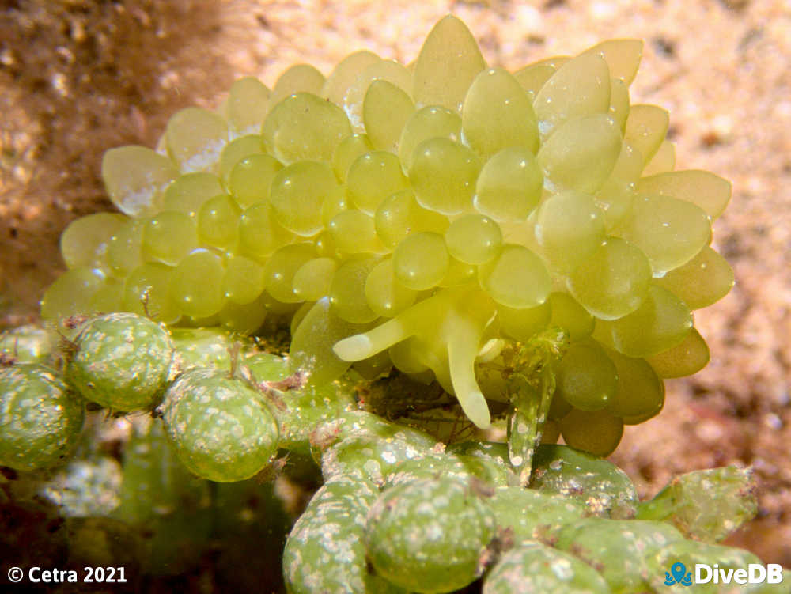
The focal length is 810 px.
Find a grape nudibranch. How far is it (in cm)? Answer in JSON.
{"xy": [421, 225], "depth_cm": 3.0}
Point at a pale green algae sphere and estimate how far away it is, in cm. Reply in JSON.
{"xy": [218, 425], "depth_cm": 2.7}
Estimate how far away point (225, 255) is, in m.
0.04
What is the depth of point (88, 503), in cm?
3.8
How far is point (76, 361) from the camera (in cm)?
2.9
